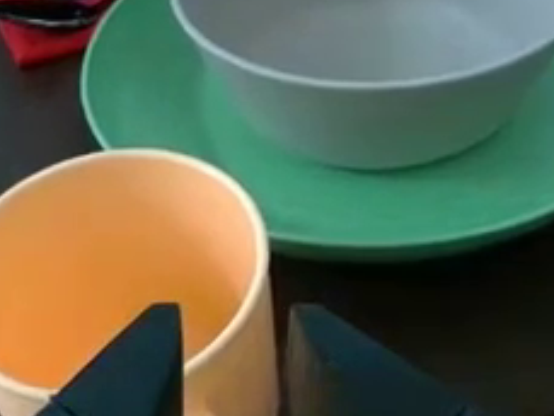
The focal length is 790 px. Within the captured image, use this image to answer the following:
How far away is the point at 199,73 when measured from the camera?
0.397 meters

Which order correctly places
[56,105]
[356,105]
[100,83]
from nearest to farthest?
[356,105] < [100,83] < [56,105]

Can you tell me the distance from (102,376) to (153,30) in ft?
1.097

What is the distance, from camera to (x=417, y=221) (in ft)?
1.067

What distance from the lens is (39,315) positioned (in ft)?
0.787

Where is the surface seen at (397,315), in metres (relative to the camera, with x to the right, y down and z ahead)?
(0.044, 0.040, 0.299)

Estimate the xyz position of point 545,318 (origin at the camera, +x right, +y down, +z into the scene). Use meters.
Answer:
(0.095, 0.040, 0.295)

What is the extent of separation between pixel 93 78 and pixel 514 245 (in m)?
0.193

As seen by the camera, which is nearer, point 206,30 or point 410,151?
point 410,151

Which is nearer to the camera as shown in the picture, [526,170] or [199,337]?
[199,337]

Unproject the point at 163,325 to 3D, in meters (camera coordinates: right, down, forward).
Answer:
(-0.014, 0.015, 0.096)

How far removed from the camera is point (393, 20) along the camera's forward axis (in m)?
0.411

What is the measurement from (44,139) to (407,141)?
181mm

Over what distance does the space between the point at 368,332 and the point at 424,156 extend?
8.4 cm

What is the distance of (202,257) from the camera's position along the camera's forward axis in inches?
9.71

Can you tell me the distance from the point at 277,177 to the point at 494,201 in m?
0.090

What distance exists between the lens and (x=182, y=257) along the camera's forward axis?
251mm

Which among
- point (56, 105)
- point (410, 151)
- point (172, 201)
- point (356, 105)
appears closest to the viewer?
point (172, 201)

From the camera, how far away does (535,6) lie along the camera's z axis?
0.362m

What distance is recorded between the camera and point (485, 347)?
0.288 metres

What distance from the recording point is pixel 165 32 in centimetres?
39.7
